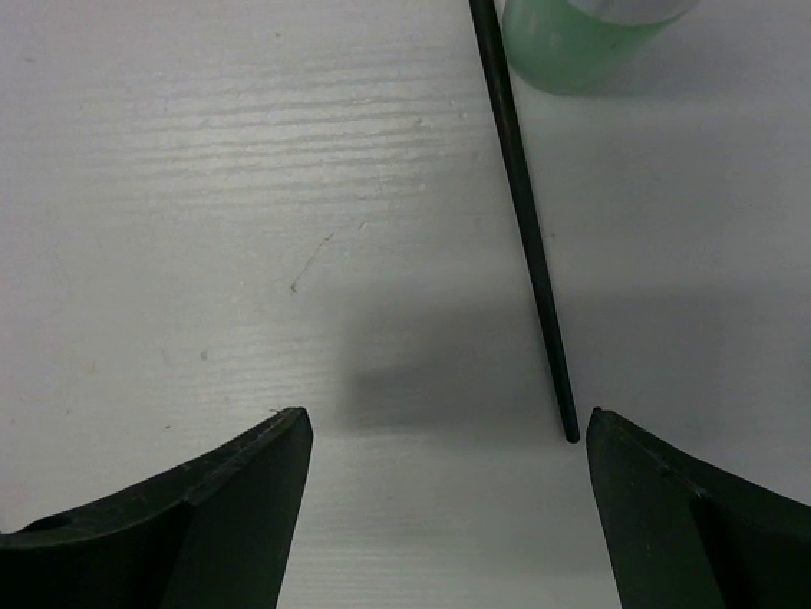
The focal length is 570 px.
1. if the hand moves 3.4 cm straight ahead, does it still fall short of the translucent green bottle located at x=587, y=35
no
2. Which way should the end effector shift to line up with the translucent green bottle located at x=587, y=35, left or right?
right
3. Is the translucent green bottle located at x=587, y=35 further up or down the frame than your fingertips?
up
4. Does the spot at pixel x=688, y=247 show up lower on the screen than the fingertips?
no
